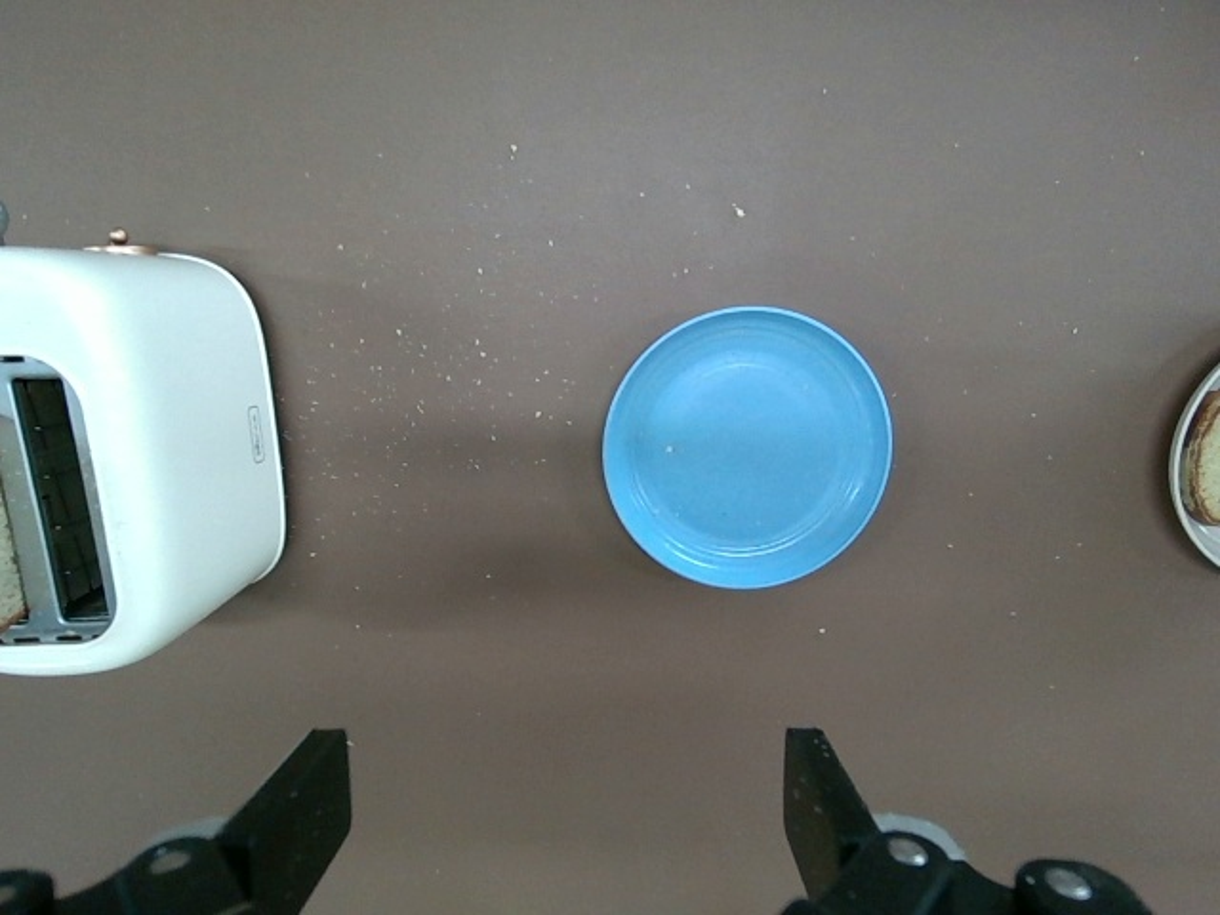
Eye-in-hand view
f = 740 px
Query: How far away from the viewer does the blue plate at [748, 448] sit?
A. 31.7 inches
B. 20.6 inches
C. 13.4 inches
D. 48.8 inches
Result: B. 20.6 inches
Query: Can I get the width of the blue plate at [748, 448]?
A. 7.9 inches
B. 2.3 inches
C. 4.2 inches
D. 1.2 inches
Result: A. 7.9 inches
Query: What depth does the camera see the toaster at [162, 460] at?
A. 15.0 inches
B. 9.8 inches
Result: A. 15.0 inches
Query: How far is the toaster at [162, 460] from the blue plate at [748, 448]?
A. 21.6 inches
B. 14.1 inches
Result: B. 14.1 inches
